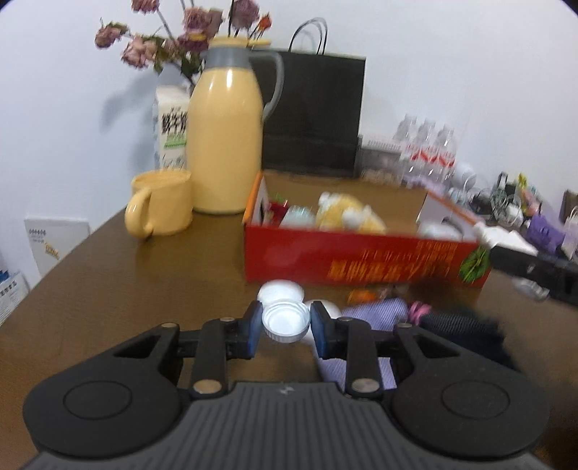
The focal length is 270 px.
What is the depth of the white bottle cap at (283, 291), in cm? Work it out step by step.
Real span ≈ 4.4 cm
Opposite edges: (257, 296), (302, 288)
Span in the image = √((302 − 257)² + (296 − 288)²) = 46 px
Depth = focal length × real span ÷ span in the image = 270 × 4.4 ÷ 46 = 25.8 cm
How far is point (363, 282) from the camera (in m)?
0.283
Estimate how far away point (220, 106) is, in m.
0.377
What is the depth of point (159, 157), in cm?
48.6
